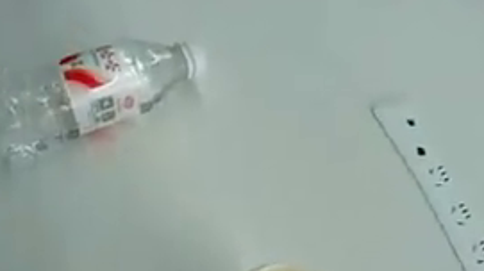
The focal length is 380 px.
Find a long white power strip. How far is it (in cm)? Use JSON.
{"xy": [408, 131], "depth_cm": 32.5}
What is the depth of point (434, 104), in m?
0.349
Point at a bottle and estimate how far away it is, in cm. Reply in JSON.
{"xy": [106, 86], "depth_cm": 25.5}
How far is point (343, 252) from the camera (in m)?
0.261
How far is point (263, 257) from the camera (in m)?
0.254
